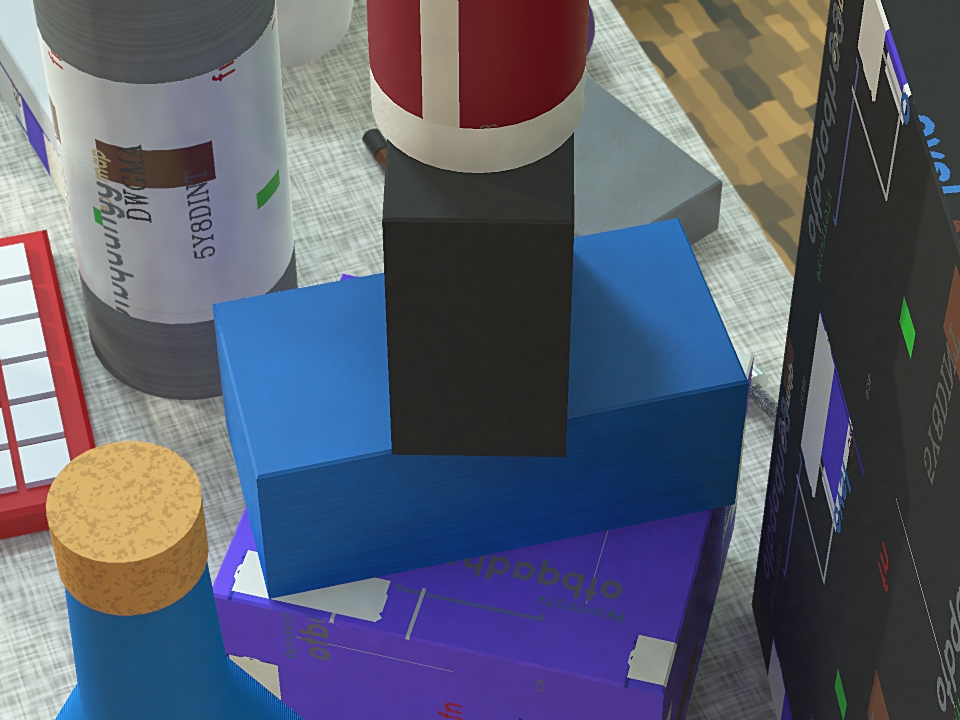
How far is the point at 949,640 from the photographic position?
1.960 ft

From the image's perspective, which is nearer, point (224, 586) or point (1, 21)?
point (224, 586)

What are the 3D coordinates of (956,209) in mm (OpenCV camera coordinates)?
(104, -33, 567)

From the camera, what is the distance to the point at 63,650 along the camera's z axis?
0.85 meters

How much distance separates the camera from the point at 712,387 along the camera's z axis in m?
0.72

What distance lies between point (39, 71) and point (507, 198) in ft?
1.24

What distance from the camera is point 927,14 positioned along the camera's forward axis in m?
0.61

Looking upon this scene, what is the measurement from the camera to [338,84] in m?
1.02

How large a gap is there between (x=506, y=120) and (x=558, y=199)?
2.3 cm

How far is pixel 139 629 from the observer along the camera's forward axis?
0.51 meters

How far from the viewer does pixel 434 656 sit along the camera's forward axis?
2.403ft

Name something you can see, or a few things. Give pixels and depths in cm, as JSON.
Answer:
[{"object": "box", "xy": [447, 508], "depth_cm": 72.7}]

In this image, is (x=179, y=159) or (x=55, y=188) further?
(x=55, y=188)

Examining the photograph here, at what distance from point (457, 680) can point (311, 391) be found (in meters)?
0.09

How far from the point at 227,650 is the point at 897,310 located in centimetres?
24.1

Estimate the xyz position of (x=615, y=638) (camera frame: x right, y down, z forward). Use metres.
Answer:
(0.038, 0.078, 0.729)

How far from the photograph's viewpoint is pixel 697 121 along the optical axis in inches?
92.82

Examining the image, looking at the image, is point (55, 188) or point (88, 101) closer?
point (88, 101)
